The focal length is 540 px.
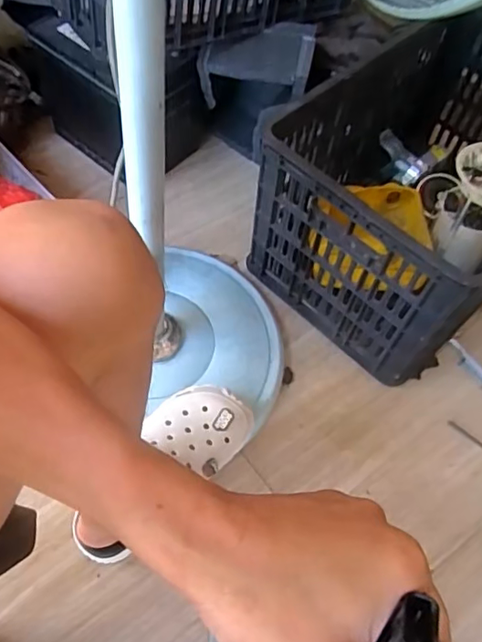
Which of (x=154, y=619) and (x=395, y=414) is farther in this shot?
(x=395, y=414)

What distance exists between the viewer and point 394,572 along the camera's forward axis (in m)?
0.206

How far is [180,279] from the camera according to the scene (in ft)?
2.747

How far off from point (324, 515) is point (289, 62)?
775mm

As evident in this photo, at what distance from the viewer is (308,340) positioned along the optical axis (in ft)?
2.762

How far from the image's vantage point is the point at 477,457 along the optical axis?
758 mm

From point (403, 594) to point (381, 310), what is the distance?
54.7 centimetres

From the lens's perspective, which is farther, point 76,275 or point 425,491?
point 425,491

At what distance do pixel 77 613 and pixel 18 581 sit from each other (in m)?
0.083

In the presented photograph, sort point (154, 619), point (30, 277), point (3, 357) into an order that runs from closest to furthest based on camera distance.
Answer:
point (3, 357), point (30, 277), point (154, 619)

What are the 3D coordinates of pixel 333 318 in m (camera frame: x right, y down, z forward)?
(0.135, 0.002, 0.820)

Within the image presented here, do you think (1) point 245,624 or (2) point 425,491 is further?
(2) point 425,491

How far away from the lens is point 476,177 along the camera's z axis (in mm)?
745

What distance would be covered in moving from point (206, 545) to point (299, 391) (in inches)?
23.80

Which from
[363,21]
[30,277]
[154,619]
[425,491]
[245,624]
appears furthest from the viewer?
[363,21]

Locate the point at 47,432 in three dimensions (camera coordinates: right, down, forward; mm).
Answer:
(-81, 47, 216)

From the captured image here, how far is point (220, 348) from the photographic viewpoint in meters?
0.765

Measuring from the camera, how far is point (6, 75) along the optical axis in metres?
0.977

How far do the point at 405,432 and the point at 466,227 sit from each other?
1.008 ft

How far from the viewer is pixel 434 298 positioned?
641 millimetres

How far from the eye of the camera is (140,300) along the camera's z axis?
33.1 cm

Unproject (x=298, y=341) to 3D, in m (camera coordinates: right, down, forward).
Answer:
(0.086, 0.037, 0.841)

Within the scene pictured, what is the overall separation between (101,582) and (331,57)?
0.837 meters
